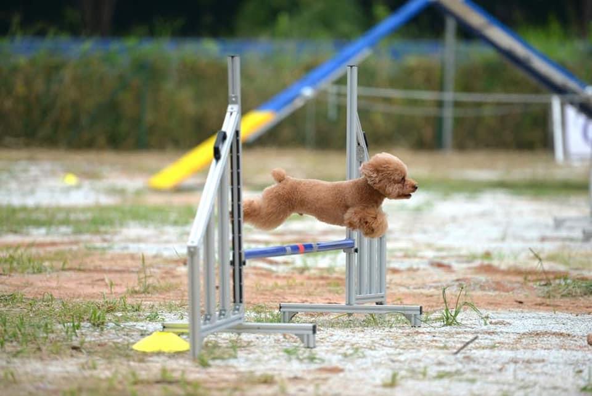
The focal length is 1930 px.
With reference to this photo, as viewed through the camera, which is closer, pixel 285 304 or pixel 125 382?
pixel 125 382

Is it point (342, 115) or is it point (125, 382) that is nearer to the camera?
point (125, 382)

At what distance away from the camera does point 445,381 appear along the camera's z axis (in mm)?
7996

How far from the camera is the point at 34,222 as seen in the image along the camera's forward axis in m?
19.8

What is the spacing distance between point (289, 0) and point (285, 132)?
19099mm

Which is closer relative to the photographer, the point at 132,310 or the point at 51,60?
the point at 132,310

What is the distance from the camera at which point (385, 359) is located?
28.6ft

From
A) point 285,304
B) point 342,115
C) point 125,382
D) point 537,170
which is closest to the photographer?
point 125,382

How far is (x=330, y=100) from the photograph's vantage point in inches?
1666

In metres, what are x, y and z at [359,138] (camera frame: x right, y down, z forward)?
(0.35, -0.33, 10.77)

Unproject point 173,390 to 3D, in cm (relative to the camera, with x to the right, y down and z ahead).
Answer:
(-48, 76, 760)

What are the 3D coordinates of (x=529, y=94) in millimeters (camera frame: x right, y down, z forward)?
(5322, -2348, 44000)

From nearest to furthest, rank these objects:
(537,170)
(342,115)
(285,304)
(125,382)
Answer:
(125,382)
(285,304)
(537,170)
(342,115)

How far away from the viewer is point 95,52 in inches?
1593

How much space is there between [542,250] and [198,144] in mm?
26114

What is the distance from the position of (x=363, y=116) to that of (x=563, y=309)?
31.9 meters

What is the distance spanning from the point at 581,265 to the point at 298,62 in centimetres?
2832

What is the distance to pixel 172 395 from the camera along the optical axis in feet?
24.5

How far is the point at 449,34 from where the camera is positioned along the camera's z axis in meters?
41.0

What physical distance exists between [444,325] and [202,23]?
5621 centimetres

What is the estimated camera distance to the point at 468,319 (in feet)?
35.5

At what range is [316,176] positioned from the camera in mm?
31687

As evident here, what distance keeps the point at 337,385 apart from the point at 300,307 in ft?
8.64
